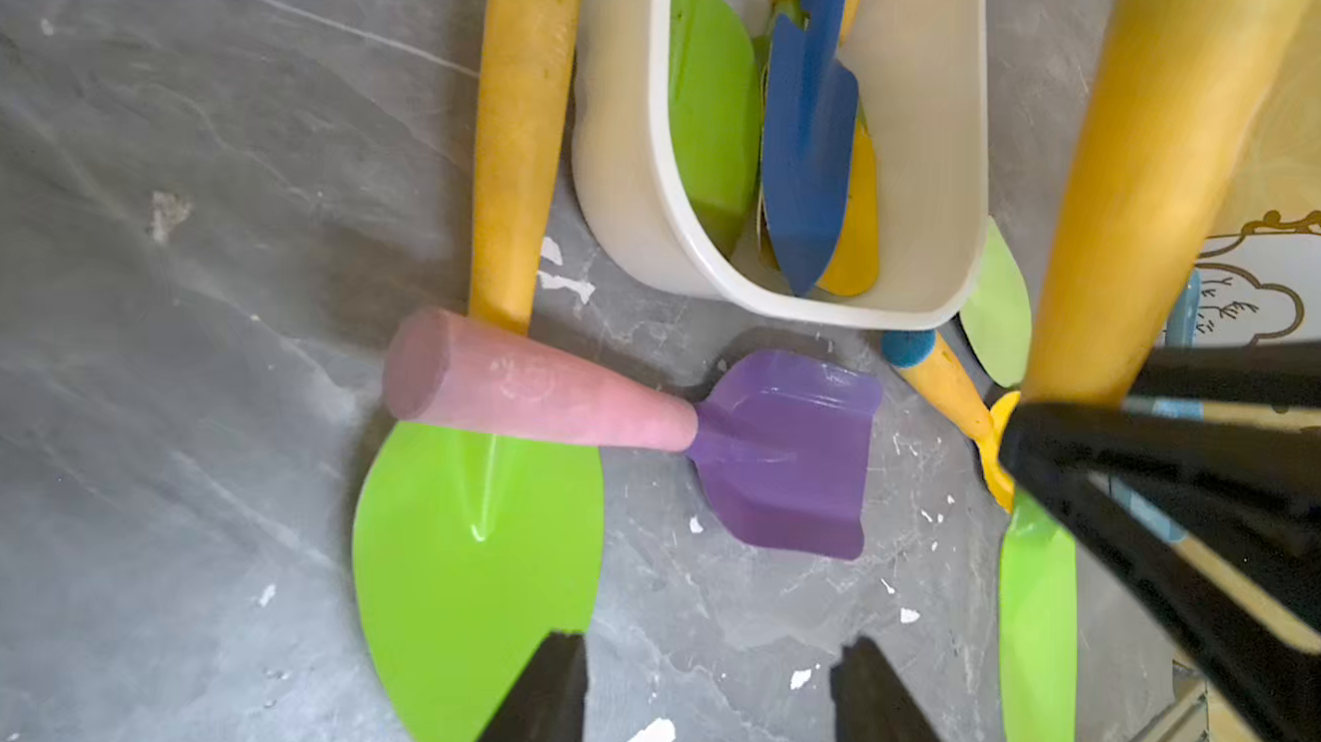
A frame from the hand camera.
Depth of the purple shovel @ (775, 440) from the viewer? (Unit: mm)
Somewhere near 260 mm.

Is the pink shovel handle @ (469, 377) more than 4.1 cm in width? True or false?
False

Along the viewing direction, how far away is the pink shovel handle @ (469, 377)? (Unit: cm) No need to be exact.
That's 16 cm.

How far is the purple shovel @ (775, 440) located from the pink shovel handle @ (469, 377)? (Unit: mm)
Estimated: 137 mm.

